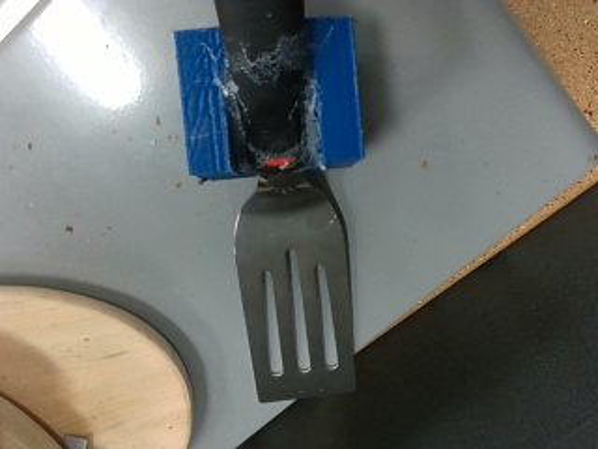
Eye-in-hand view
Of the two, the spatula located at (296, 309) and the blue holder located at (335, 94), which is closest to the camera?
The blue holder
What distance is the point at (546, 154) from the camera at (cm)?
Around 21.6 centimetres
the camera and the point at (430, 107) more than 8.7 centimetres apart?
Yes
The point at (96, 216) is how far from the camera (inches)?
Around 8.4 inches
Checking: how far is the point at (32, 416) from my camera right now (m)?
Around 0.220 metres
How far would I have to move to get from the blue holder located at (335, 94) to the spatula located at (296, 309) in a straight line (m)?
Around 0.101 metres
